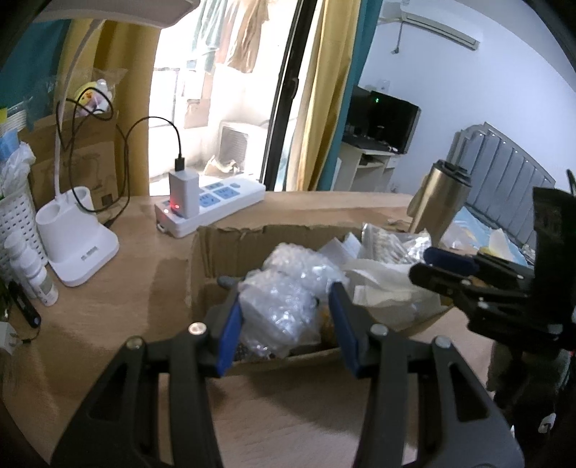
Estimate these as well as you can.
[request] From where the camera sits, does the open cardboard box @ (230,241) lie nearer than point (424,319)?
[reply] No.
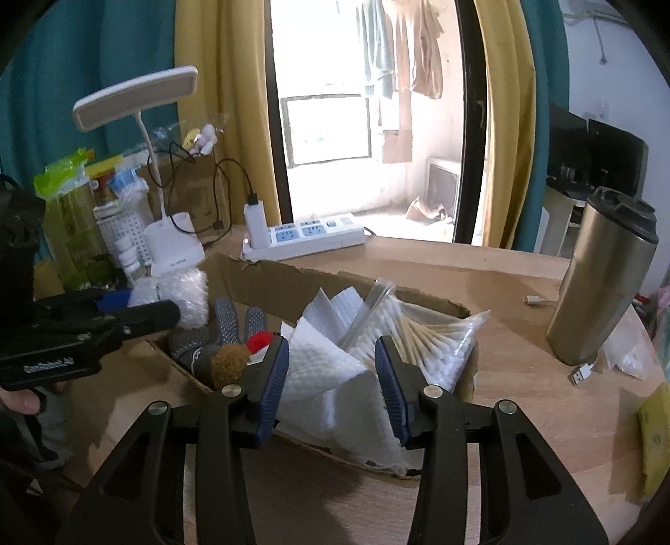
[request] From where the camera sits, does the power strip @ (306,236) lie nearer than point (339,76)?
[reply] Yes.
